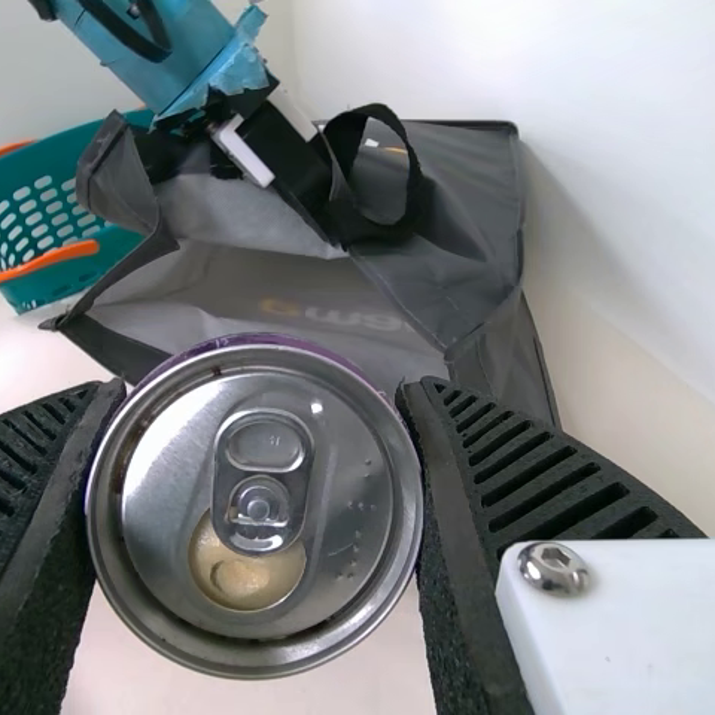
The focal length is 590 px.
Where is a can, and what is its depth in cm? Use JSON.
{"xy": [253, 507], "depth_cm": 9.0}
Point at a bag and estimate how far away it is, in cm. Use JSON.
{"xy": [396, 271], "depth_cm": 27.7}
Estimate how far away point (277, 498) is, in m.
0.091
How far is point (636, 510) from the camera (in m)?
0.076
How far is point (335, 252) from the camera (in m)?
0.344
